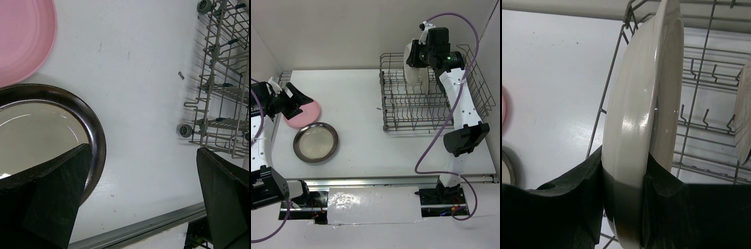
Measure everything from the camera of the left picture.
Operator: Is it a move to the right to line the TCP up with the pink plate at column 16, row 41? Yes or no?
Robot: No.
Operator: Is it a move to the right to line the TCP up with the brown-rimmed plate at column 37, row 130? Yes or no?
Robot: No.
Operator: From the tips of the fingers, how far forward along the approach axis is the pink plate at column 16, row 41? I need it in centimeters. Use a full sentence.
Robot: Counting only the direction the gripper points, the pink plate at column 16, row 41 is ahead of the jaw tips by 18.1 cm.
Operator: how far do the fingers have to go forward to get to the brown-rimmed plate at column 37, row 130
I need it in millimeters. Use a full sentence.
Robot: The approach-axis offset between the TCP and the brown-rimmed plate at column 37, row 130 is 105 mm.
